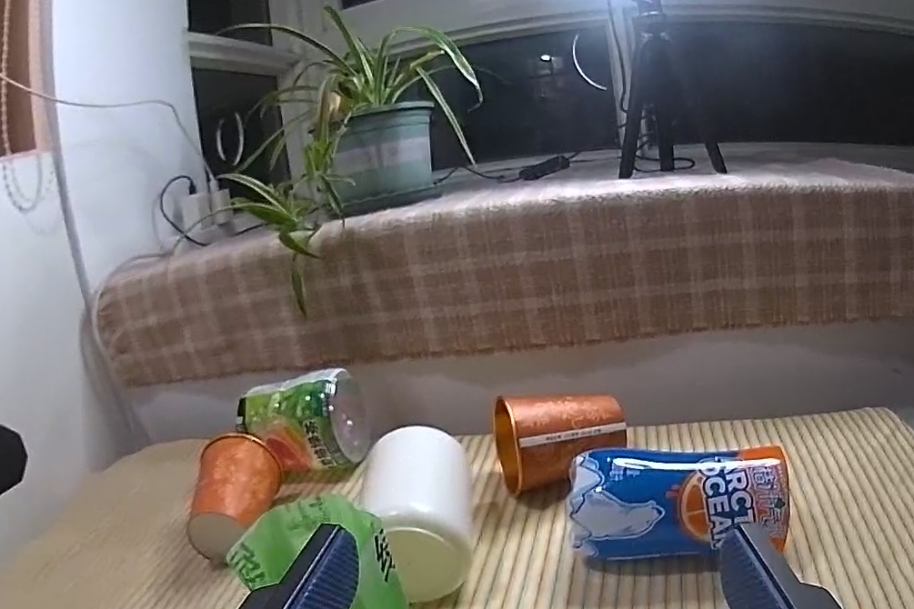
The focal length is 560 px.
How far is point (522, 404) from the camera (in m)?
0.383
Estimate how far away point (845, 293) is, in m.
0.445
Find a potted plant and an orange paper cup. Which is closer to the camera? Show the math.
Potted plant: at (380, 147), depth ~ 55.6 cm
Orange paper cup: at (542, 434), depth ~ 37.4 cm
Comparison: 37.4 < 55.6
Closer to the camera: orange paper cup
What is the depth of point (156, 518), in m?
0.406
